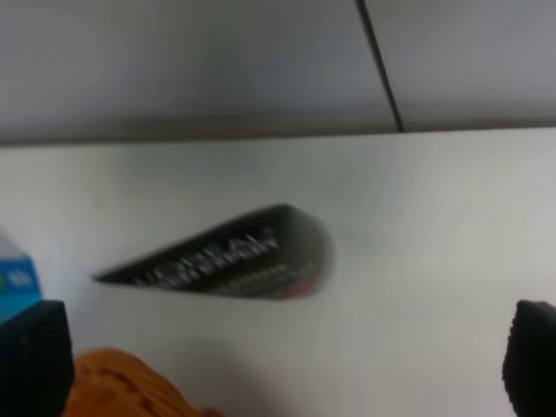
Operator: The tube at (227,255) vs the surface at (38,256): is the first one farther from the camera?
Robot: no
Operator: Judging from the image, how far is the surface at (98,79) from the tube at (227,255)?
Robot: about 13.9 cm
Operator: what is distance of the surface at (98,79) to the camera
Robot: about 27.2 cm
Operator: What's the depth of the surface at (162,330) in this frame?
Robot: about 31.7 cm
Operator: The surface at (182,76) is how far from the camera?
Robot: about 26.0 cm
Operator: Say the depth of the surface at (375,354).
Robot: about 27.3 cm
